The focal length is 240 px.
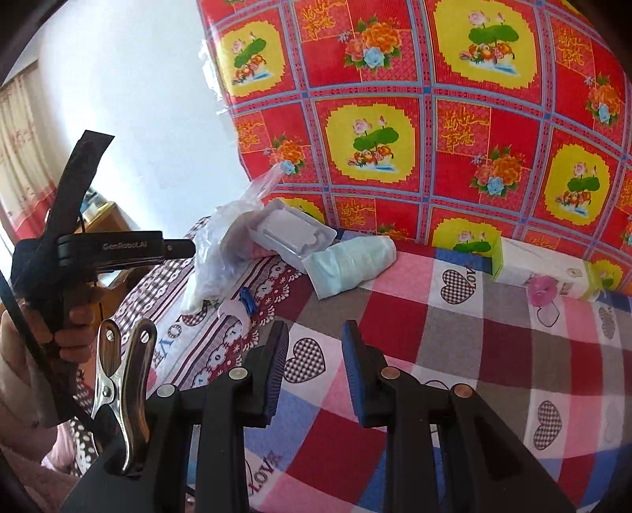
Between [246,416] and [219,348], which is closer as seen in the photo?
[246,416]

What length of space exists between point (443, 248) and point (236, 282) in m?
0.31

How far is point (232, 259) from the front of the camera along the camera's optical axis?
341 millimetres

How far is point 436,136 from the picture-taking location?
0.22 m

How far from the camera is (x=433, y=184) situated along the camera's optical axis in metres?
0.26

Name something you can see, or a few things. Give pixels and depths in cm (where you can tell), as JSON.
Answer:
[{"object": "patterned curtain", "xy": [19, 150]}, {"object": "white plaster wall", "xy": [150, 130]}, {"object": "bed", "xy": [493, 339], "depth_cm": 21.5}]

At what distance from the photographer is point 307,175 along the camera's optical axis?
33.2cm

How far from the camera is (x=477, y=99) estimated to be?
0.532ft

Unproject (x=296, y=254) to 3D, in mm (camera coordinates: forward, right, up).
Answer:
(322, -27, 15)

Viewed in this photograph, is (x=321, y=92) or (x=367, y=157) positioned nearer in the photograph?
(x=321, y=92)

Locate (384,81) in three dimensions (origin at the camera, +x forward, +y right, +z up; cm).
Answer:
(19.4, 7.1, 19.4)

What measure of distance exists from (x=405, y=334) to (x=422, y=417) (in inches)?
8.06

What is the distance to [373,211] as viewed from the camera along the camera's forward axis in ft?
1.10

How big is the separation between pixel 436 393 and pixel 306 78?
308 mm

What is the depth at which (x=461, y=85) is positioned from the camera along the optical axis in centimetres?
16.0

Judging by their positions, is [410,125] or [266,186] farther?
[266,186]

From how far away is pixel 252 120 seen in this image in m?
0.29

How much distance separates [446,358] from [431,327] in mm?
41
